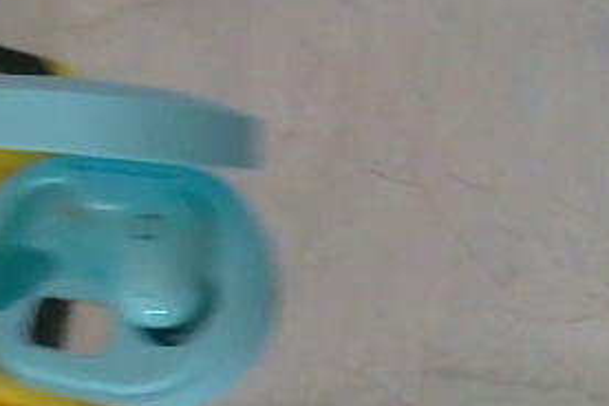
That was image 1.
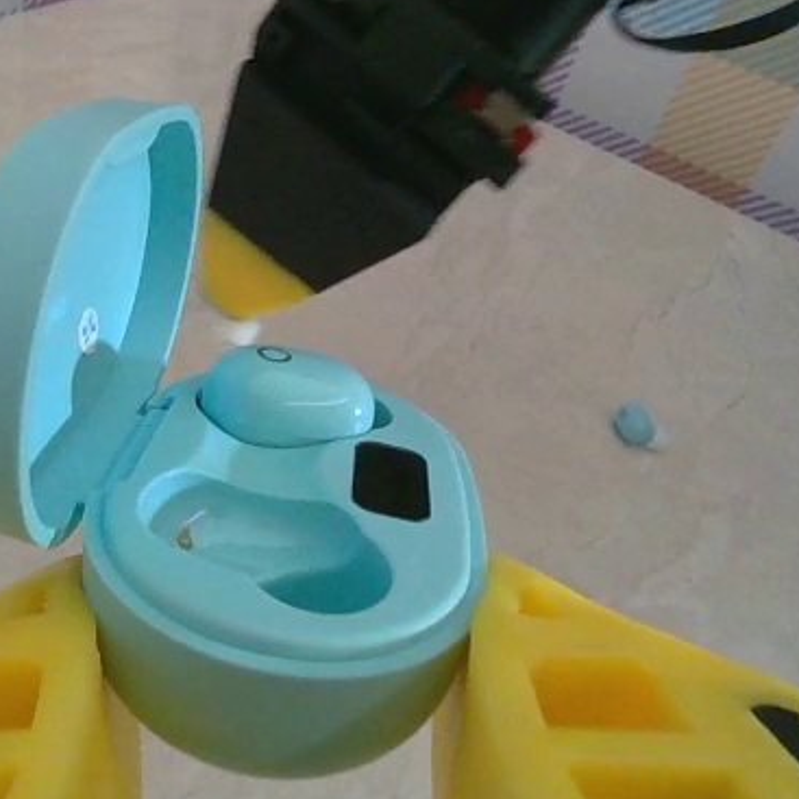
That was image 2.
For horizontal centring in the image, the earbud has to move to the right.
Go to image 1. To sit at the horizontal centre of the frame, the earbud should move right.
